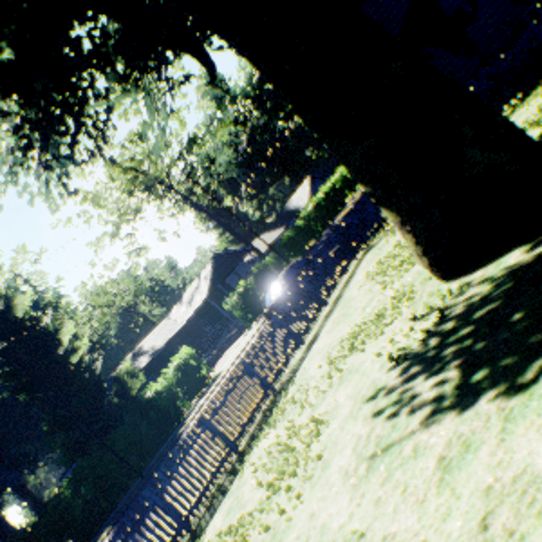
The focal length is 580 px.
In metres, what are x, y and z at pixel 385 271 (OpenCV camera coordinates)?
(2.84, 0.13, 15.71)

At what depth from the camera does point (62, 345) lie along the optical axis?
36438 millimetres

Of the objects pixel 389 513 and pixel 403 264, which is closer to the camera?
pixel 389 513

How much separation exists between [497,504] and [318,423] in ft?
17.8

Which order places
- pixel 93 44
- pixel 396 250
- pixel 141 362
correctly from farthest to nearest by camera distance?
1. pixel 141 362
2. pixel 93 44
3. pixel 396 250

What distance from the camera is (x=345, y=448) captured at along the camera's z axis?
26.4ft

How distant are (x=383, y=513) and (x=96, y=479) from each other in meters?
26.7

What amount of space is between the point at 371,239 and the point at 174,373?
17.2 metres

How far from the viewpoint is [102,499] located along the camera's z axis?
27.2m

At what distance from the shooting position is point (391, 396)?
8229 millimetres

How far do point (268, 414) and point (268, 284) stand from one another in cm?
3261

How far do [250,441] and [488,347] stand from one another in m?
7.68

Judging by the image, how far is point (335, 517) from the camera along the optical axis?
21.6ft

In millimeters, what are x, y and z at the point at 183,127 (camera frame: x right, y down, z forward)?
(-10790, -16577, 69737)

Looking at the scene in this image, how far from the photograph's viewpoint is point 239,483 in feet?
37.1

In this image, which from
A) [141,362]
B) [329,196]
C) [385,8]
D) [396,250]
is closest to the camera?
[396,250]

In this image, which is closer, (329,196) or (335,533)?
(335,533)

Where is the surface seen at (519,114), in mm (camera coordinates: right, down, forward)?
(6383, -3983, 17120)

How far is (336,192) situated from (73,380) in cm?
3810

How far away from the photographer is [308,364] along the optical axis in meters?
14.9

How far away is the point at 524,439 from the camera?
4.96 metres

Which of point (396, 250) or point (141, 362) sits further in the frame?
point (141, 362)

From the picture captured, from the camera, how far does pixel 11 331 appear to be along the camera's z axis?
3476cm
